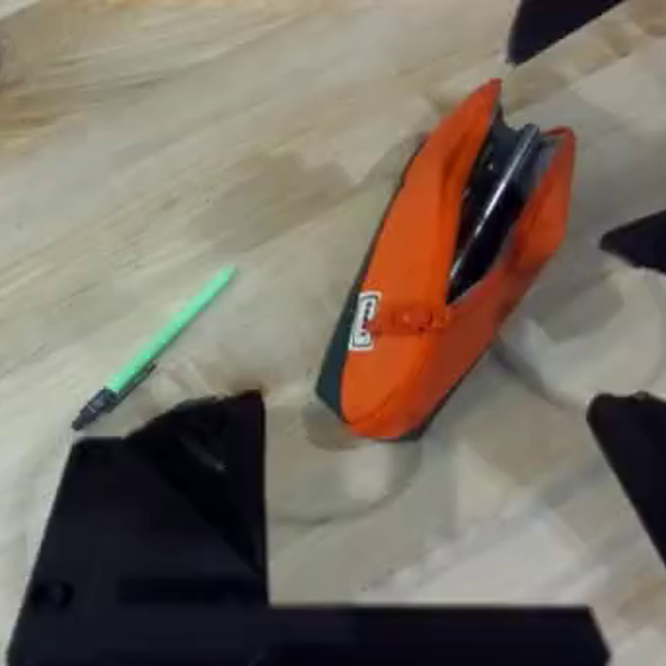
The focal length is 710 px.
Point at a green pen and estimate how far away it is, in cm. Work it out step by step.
Location: (139, 369)
Edge pixels: (75, 429), (235, 273)
Size in pixels = √((235 - 75)² + (429 - 273)²) = 223 px
Real size ≈ 14.5 cm
Depth = focal length · real size / size in pixels = 710 · 14.5 / 223 = 46.2 cm
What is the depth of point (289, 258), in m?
0.48
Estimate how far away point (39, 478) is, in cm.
44.7
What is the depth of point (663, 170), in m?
0.52
